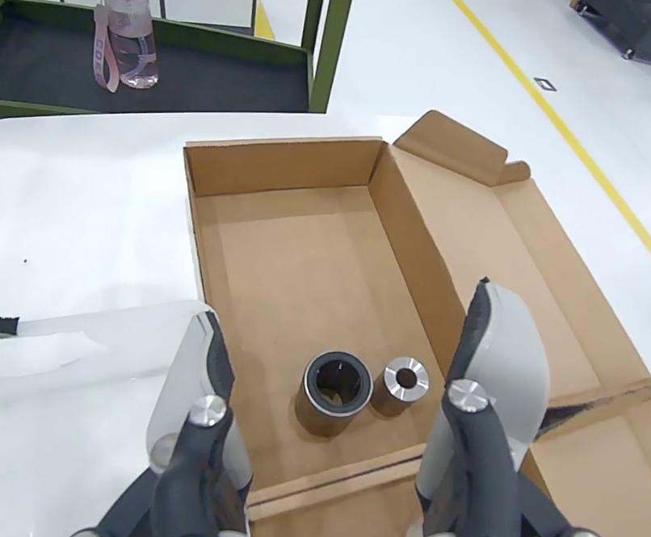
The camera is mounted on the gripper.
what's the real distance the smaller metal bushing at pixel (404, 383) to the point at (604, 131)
Roughly 240.7 centimetres in a straight line.
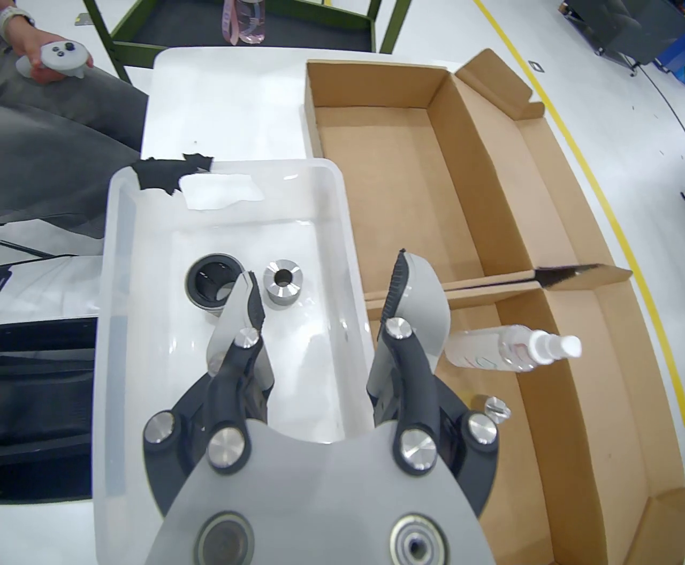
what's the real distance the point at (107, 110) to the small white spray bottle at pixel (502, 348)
Roughly 70.2 centimetres in a straight line.
